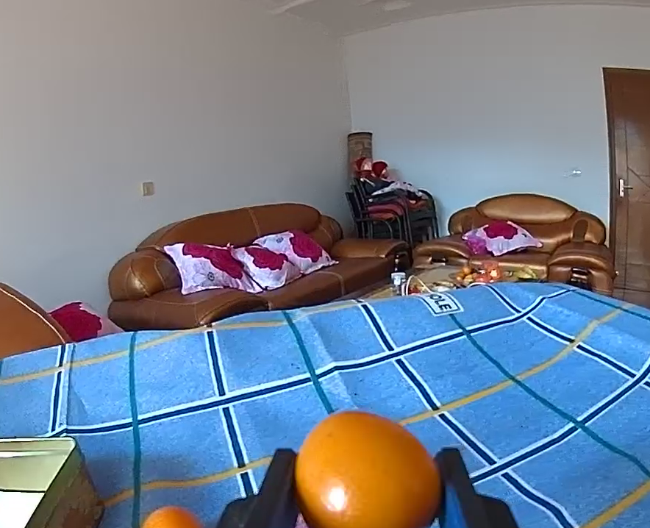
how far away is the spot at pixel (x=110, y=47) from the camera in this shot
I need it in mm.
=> About 2452 mm from the camera.
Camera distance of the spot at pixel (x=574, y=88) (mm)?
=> Maybe 3419 mm.
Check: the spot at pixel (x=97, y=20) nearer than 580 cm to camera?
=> yes
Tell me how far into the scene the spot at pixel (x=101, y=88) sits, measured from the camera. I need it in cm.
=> I'd say 244.5 cm.
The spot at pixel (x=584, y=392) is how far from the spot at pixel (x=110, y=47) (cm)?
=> Straight line: 310.0 cm.
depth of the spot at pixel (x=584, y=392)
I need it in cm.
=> Around 30.0 cm.
